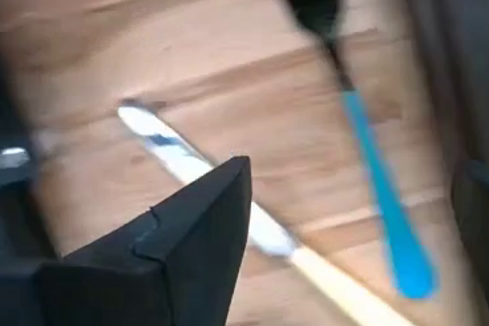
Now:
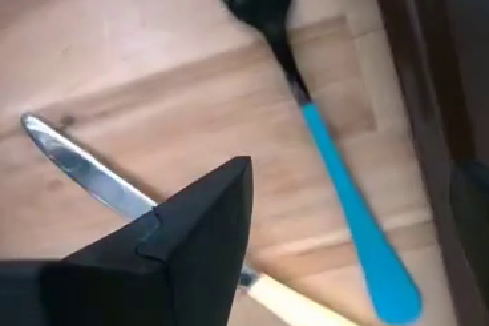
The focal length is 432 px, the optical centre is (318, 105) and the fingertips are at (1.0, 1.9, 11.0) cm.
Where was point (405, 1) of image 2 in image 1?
[421, 21]
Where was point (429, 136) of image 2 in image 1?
[446, 131]
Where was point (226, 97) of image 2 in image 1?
[287, 88]
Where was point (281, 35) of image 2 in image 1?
[331, 40]
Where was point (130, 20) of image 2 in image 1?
[220, 26]
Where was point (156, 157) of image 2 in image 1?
[225, 137]
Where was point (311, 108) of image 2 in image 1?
[352, 99]
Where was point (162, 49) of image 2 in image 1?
[241, 49]
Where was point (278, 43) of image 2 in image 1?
[329, 46]
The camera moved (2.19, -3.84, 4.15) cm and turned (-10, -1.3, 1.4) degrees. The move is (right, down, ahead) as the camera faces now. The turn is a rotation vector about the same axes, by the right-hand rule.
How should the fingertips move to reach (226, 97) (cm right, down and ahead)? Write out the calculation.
Same point in image 1: (287, 88)
Lens distortion: small
With the camera's turn undone = (287, 88) rotated by (10, 1.3, -1.4) degrees = (295, 12)
Shift in y = 12 - 97 = -85 px
Pixels from centre = 12 - 105 = -93 px
Depth = (focal length × move down - pixels from centre × move ahead) / shift = (432 × (-3.84) - (-93) × 4.15) / (-85) = (-1658.88 - (-385.95)) / (-85) = -1272.93 / (-85) = 15.0 cm
Right of the camera = (x - centre x) × depth / focal length = (226 - 318) × 15.0 / 432 = -3.2 cm
Down from the camera = (y - centre y) × depth / focal length = (97 - 105) × 15.0 / 432 = -0.3 cm
Offset = (right, down, depth) - fingertips = (-3.2, -0.3, 15.0) - (1.0, 1.9, 11.0) = (-4.2, -2.2, 4.0) cm
Between the fingers? no
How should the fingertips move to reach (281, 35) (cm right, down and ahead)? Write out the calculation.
Same point in image 1: (331, 40)
Lens distortion: small
With the camera's turn undone = (331, 40) rotated by (10, 1.3, -1.4) degrees = (339, -41)
Shift in y = -41 - 35 = -76 px
Pixels from centre = -41 - 105 = -146 px
Depth = (focal length × move down - pixels from centre × move ahead) / shift = (432 × (-3.84) - (-146) × 4.15) / (-76) = (-1658.88 - (-605.9)) / (-76) = -1052.98 / (-76) = 13.9 cm
Right of the camera = (x - centre x) × depth / focal length = (281 - 318) × 13.9 / 432 = -1.2 cm
Down from the camera = (y - centre y) × depth / focal length = (35 - 105) × 13.9 / 432 = -2.3 cm
Offset = (right, down, depth) - fingertips = (-1.2, -2.3, 13.9) - (1.0, 1.9, 11.0) = (-2.2, -4.2, 2.9) cm
Between the fingers? no
